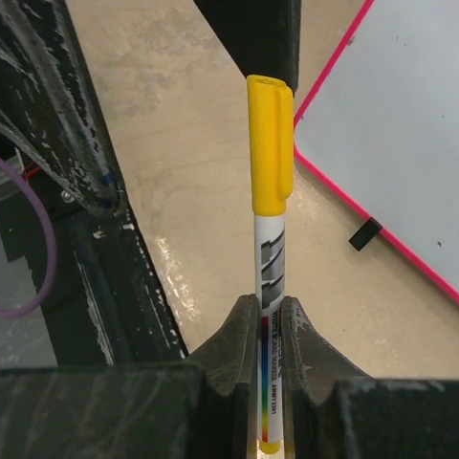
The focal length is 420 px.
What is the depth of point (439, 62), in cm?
29.5
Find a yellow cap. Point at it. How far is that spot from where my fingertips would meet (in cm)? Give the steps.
Where the fingertips would meet: at (271, 308), depth ≈ 14.8 cm
Yellow cap: at (268, 91), depth ≈ 11.7 cm
Ahead = object depth - fingertip depth = 11.7 - 14.8 = -3.1 cm
Right of the fingertips ≈ -0.1 cm
Down from the fingertips ≈ -6.7 cm
Total distance = sqrt(ahead^2 + right^2 + down^2) = sqrt((-3.1)^2 + (-0.1)^2 + (-6.7)^2) = 7.4 cm
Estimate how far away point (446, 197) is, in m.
0.310
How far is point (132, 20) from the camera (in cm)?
45.5
